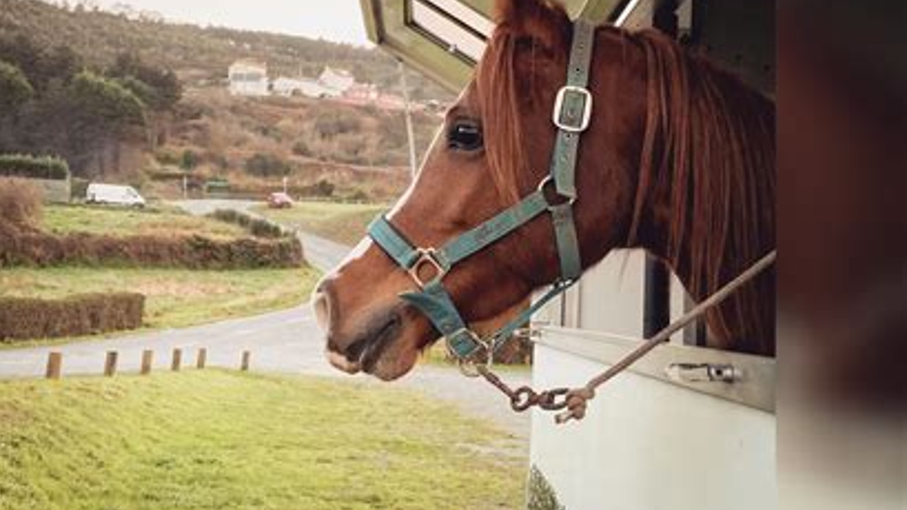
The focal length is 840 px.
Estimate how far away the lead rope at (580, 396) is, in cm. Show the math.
Edge pixels: (474, 372), (777, 256)
Real size ≈ 32.5 cm
Size in the image = √((777 - 474)² + (372 - 256)²) = 324 px
Depth = focal length × real size / size in the image = 840 × 32.5 / 324 = 84.3 cm
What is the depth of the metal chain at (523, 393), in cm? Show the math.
Edge pixels: (475, 367), (569, 393)
Real size ≈ 10.1 cm
Size in the image = √((569 - 475)² + (393 - 367)²) = 98 px
Depth = focal length × real size / size in the image = 840 × 10.1 / 98 = 86.6 cm
